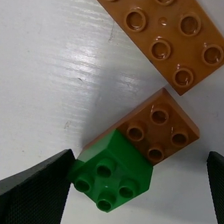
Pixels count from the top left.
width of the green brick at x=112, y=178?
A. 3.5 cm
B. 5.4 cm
A
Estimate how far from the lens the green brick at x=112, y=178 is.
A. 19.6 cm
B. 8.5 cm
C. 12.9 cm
C
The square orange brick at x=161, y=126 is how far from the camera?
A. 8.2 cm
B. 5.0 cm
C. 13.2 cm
C
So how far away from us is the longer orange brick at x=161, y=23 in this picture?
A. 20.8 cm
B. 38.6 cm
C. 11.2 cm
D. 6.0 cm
C
